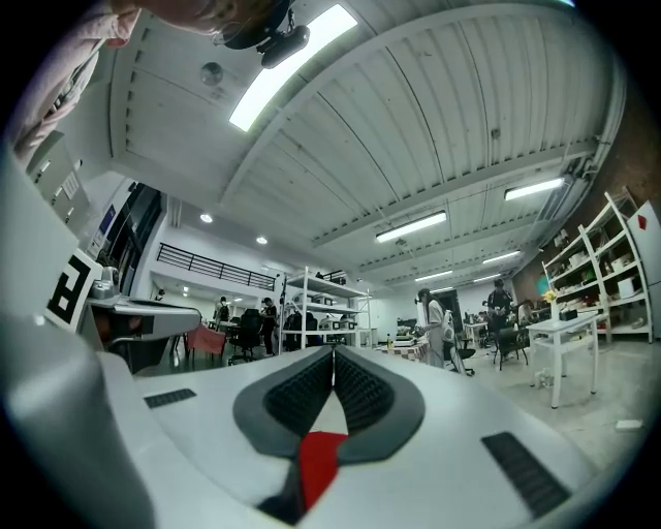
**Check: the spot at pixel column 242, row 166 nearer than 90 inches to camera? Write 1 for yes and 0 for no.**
1

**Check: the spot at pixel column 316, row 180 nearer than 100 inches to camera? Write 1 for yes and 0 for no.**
1

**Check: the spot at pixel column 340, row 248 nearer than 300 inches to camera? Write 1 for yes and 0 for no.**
1

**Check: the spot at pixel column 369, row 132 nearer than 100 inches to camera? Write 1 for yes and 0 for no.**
1

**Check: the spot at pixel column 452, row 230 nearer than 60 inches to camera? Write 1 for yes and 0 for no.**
0

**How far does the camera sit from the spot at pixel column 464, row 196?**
80.1 inches, roughly.

